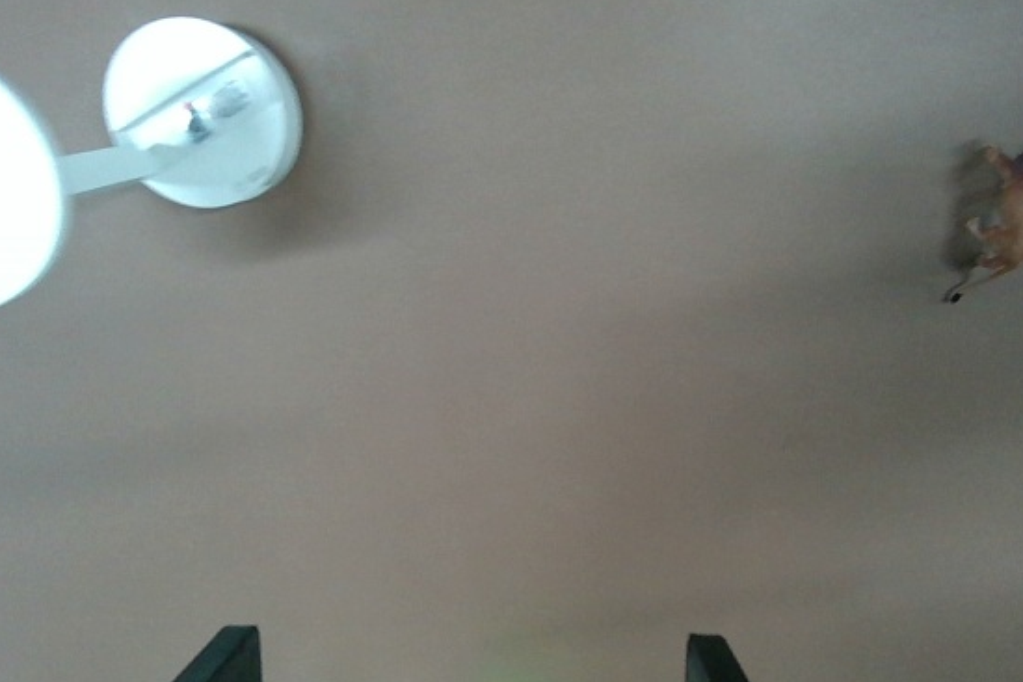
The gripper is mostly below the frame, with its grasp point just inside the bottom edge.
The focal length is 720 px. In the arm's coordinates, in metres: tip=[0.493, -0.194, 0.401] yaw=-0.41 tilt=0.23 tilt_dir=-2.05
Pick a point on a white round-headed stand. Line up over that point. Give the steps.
White round-headed stand: pixel (199, 112)
Spot straight below the gripper: (512, 318)
Gap right in the picture ~ -0.202 m
Gap up in the picture ~ 0.151 m
Picture right, in the arm's axes = (cos(yaw), sin(yaw)) = (cos(-0.41), sin(-0.41)) = (0.917, -0.399)
Picture up, in the arm's axes = (-sin(yaw), cos(yaw)) = (0.399, 0.917)
Move = gap right * picture right + gap up * picture up = -0.202 * (0.917, -0.399) + 0.151 * (0.399, 0.917) = (-0.125, 0.219) m
New position = tip + move = (0.493, -0.194) + (-0.125, 0.219) = (0.368, 0.025) m
Length of the move = sqrt((-0.125)**2 + 0.219**2) = 0.252 m
Lined up already (within 0.02 m)? 0.252 >= 0.02, so no
